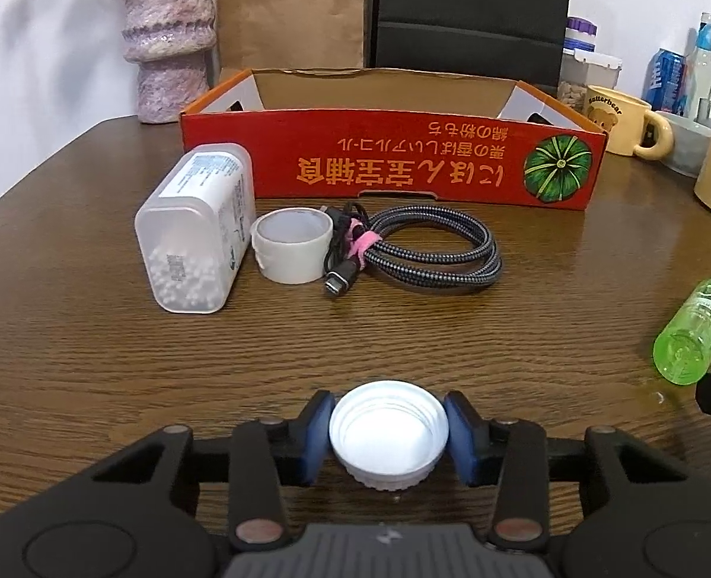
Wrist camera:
**If you measured straight from pixel (611,559) to pixel (203,125) with a ruler, what would you get in cm?**
32.4 cm.

**If I'm looking through this camera, how far away is pixel (561,144) in cm?**
29.7 cm.

**Pixel (203,125) and pixel (699,117): which is further from the camera?**
Pixel (699,117).

**whether pixel (611,559) is farther from the viewer than pixel (313,280)
(Y/N)**
N.

**How far away from the viewer does pixel (272,229) sit in cm?**
25.0 cm.

**does pixel (552,220) sit further than 60 cm away from the lens
(Y/N)**
N.

